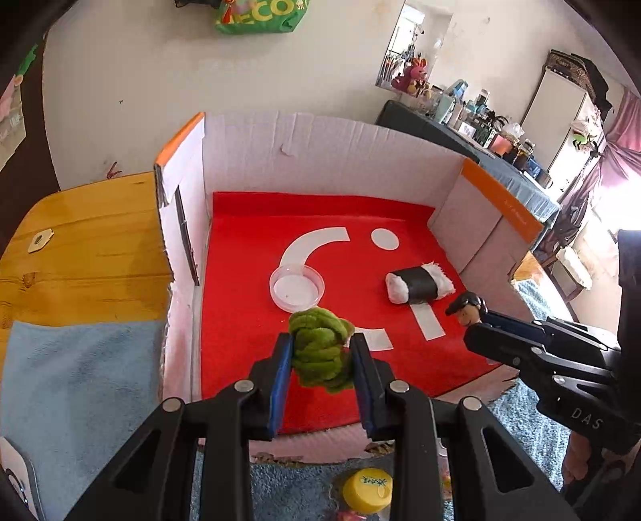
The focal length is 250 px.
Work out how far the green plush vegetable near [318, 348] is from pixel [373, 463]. Roughly 9.2 centimeters in a straight line.
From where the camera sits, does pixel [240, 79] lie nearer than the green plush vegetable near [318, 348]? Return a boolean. false
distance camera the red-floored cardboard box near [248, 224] Approximately 22.0 centimeters.
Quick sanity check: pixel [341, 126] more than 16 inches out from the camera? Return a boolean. false
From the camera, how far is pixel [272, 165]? That's 19.9 centimeters.
